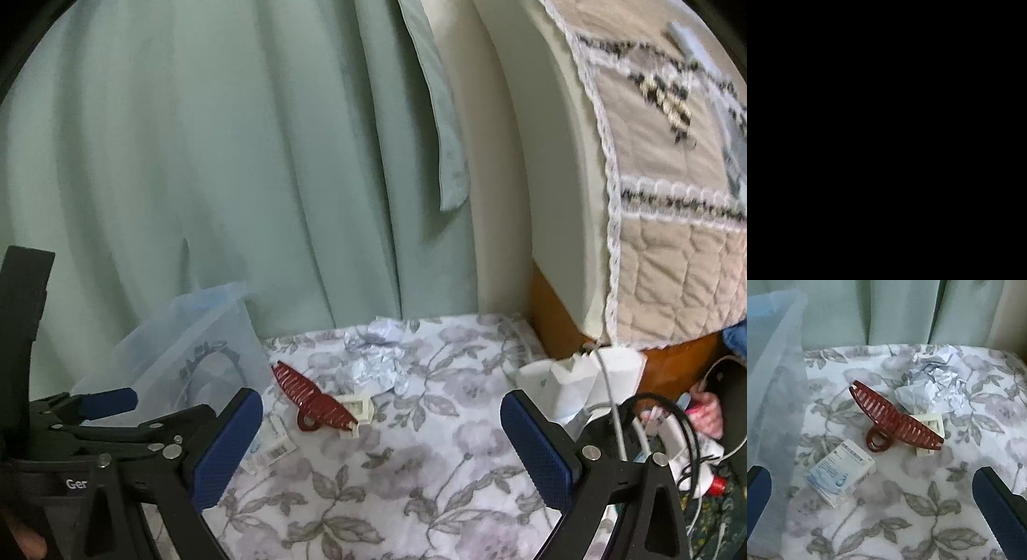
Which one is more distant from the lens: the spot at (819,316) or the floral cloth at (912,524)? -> the spot at (819,316)
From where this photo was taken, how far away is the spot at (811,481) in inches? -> 10 in
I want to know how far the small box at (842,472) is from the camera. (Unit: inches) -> 10 in
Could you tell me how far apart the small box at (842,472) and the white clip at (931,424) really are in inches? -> 5 in
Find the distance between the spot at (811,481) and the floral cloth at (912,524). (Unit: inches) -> 5 in
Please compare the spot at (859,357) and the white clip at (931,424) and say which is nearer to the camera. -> the white clip at (931,424)
